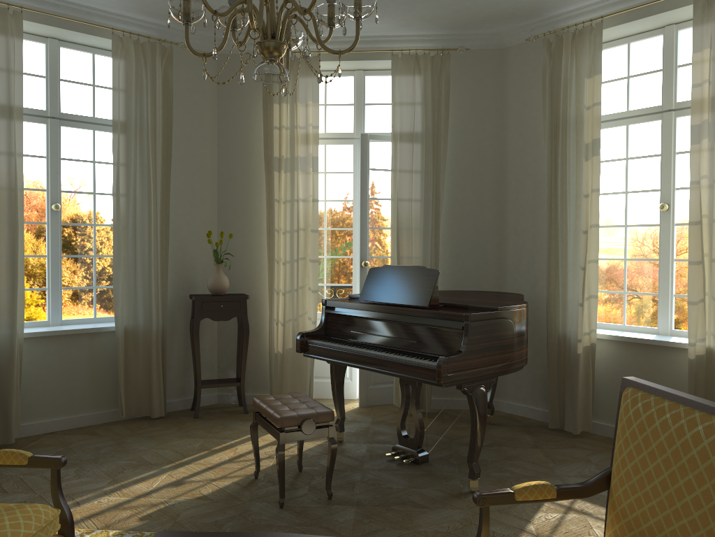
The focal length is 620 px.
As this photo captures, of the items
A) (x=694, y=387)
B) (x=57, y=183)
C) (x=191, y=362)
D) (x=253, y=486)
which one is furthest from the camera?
(x=191, y=362)

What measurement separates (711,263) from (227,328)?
169 inches

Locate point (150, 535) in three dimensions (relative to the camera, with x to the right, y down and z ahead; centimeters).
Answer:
(-111, 143, 333)

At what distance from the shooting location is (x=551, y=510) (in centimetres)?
369

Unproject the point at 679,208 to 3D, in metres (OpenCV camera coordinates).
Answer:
(2.62, -0.49, 5.04)

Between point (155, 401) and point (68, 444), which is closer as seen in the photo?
point (68, 444)

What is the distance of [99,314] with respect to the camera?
5.79 metres

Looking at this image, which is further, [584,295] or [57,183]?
[57,183]

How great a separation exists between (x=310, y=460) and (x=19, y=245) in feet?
9.32

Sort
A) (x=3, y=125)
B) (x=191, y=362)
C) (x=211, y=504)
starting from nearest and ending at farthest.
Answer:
(x=211, y=504) → (x=3, y=125) → (x=191, y=362)

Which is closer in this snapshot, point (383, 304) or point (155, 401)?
point (383, 304)

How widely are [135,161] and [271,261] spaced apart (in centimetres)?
153

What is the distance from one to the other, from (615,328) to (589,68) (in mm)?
2219

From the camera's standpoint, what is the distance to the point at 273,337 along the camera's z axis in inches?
238

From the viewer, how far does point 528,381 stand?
578cm

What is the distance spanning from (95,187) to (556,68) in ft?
14.0

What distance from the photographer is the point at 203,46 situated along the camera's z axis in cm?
603

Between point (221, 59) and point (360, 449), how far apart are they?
398cm

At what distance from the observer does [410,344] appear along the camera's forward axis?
4196mm

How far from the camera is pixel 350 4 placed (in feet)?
6.96

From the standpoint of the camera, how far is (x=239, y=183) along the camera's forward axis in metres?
6.18

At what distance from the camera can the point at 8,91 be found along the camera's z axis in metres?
4.78

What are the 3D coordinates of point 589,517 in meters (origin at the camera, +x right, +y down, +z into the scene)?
(1.35, 1.45, 3.59)
